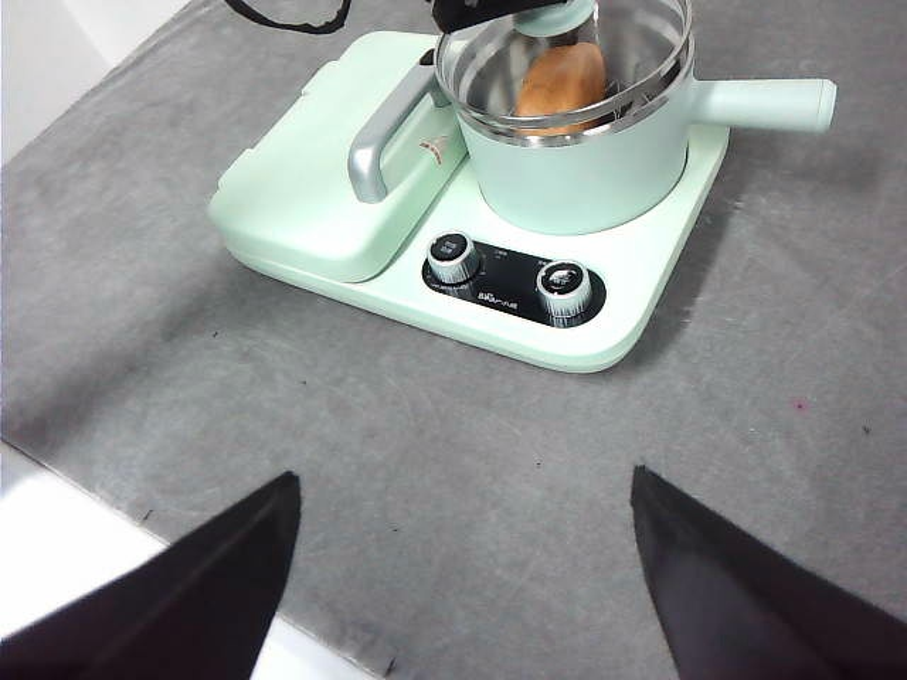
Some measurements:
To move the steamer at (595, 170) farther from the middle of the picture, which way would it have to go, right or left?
right

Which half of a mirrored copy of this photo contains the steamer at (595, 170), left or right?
left

